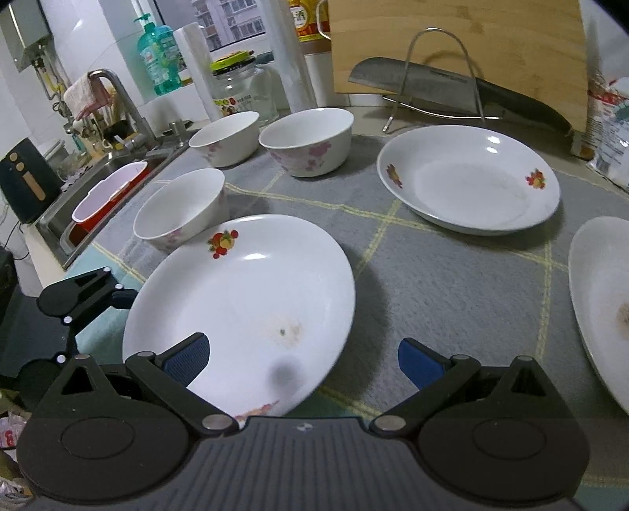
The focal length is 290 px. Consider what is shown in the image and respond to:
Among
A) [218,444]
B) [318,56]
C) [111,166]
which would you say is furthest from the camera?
[111,166]

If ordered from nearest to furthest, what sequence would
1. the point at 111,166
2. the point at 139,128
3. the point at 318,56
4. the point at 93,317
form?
the point at 93,317 → the point at 318,56 → the point at 139,128 → the point at 111,166

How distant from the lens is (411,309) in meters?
0.19

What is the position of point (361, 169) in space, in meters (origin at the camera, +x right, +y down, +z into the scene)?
(0.061, -0.109, 0.311)

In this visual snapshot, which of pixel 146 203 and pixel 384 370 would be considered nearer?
pixel 384 370

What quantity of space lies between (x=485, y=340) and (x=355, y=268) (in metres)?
0.11

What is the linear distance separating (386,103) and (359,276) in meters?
0.36

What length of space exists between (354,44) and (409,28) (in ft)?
0.27

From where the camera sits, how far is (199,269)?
0.25 m

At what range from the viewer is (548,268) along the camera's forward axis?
0.17 m

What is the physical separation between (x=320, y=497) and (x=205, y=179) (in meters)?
0.31

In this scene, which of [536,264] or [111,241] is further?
[111,241]

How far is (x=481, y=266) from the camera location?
0.20m

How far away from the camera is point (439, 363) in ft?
0.31

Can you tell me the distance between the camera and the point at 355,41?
30.2cm

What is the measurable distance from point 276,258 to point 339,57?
30.3 centimetres

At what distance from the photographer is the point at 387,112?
0.41 m

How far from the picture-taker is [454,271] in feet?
0.66

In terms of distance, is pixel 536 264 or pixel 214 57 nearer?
pixel 536 264

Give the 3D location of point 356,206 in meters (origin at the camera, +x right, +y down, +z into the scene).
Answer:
(0.047, -0.057, 0.272)

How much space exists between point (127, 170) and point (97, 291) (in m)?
0.50

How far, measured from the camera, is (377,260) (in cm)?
22.5

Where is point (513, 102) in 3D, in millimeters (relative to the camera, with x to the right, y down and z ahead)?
(233, -186, 230)
